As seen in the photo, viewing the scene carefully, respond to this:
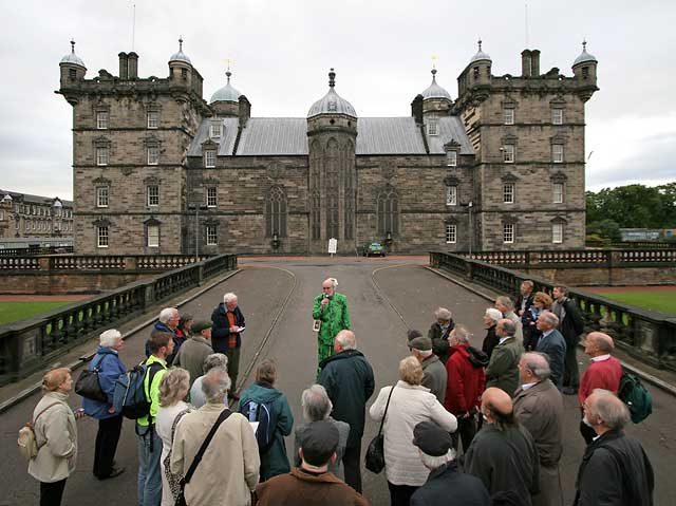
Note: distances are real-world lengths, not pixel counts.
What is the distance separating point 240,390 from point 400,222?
35.0 meters

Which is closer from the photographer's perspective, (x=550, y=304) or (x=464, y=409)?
(x=464, y=409)

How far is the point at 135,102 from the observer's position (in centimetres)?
4069

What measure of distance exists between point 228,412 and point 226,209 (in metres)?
39.6

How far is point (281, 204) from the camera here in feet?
137

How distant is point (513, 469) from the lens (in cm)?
324

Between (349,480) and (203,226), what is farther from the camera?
(203,226)

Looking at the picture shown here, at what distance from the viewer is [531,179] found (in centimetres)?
4069

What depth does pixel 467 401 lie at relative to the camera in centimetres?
517

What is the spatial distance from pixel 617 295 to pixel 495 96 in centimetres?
2519

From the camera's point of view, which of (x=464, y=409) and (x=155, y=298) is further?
(x=155, y=298)

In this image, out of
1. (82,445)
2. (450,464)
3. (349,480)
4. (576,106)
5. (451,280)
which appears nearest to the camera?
(450,464)

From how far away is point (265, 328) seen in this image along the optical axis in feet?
41.6

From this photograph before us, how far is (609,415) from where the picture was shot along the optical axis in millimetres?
3229

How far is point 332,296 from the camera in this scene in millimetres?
7645

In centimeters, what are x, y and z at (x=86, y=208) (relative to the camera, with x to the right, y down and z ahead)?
(-2253, -397, 4081)

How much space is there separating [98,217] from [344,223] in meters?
22.1

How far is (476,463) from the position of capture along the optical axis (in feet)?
10.8

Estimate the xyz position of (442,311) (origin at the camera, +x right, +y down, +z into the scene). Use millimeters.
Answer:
(1520, 849, 6664)

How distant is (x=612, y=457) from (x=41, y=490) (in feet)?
15.9

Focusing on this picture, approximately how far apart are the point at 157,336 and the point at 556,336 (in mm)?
5059

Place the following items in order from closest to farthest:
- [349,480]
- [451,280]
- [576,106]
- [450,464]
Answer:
[450,464] → [349,480] → [451,280] → [576,106]

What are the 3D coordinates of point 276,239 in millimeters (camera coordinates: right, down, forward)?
(-5599, -1244, 41344)
